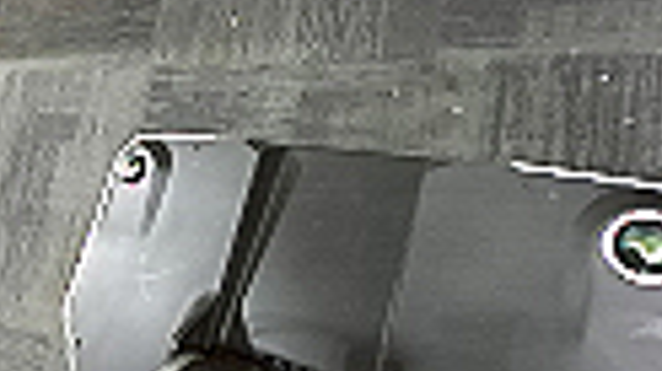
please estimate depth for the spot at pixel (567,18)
70 centimeters
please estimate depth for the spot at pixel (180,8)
100 centimeters
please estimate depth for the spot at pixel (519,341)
40 centimeters
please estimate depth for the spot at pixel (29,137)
113 centimeters
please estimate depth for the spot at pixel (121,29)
106 centimeters
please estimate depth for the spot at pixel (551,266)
41 centimeters
